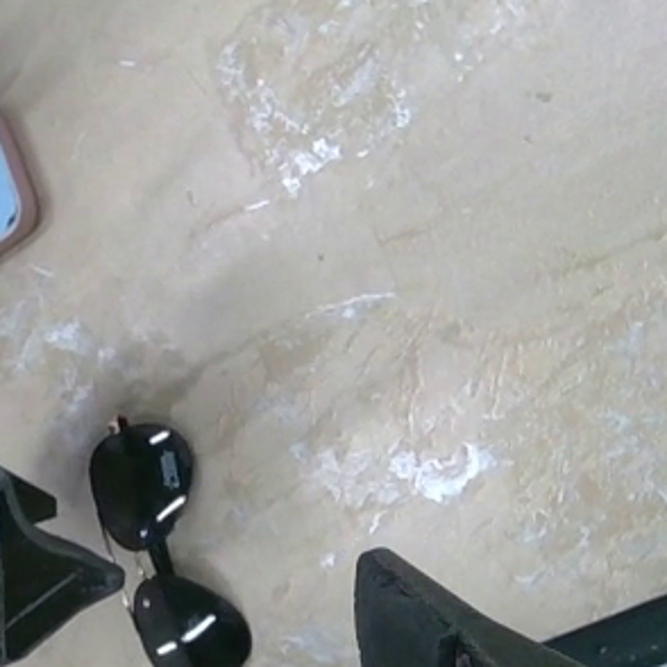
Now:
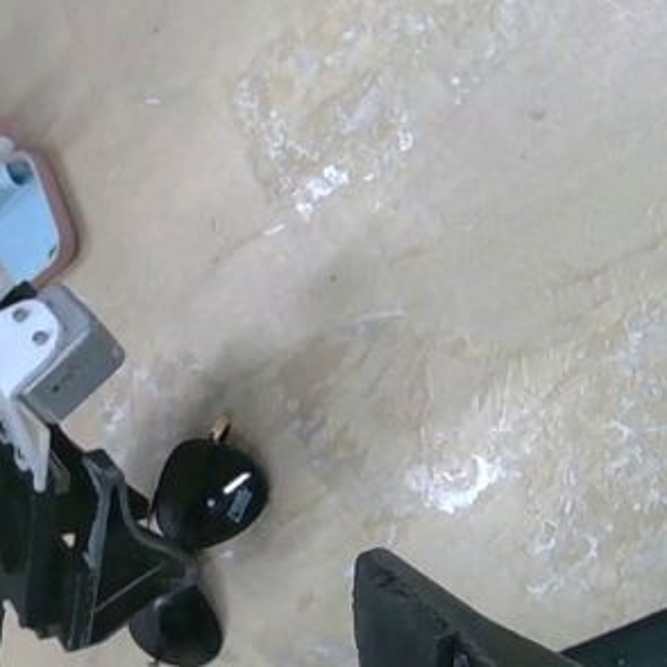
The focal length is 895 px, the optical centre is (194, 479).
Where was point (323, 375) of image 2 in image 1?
[306, 358]
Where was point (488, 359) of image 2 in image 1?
[483, 345]
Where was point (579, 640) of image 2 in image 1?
[566, 630]
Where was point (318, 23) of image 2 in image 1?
out of view
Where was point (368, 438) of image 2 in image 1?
[353, 424]
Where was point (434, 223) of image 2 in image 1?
[430, 204]
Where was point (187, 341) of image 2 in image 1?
[158, 319]
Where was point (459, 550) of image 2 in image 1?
[445, 538]
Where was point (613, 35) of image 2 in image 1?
[626, 17]
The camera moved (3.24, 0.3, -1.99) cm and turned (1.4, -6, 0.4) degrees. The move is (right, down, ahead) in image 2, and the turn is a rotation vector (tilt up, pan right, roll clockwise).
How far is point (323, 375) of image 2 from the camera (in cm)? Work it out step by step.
In image 1: (306, 358)
Lens distortion: small
With the camera's turn undone = (306, 358) rotated by (-1.4, 6, -0.4) degrees = (402, 377)
Shift in x = 402 - 323 = 79 px
Pixels from centre = 402 - 194 = 208 px
Depth = (focal length * move right - pixels from centre * move ahead) / shift = (895 * 3.24 - 208 * (-1.99)) / 79 = (2899.8 - (-413.92)) / 79 = 3313.72 / 79 = 41.9 cm
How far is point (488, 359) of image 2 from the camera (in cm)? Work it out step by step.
In image 1: (483, 345)
Lens distortion: small
With the camera's turn undone = (483, 345) rotated by (-1.4, 6, -0.4) degrees = (588, 360)
Shift in x = 588 - 488 = 100 px
Pixels from centre = 588 - 194 = 394 px
Depth = (focal length * move right - pixels from centre * move ahead) / shift = (895 * 3.24 - 394 * (-1.99)) / 100 = (2899.8 - (-784.06)) / 100 = 3683.86 / 100 = 36.8 cm
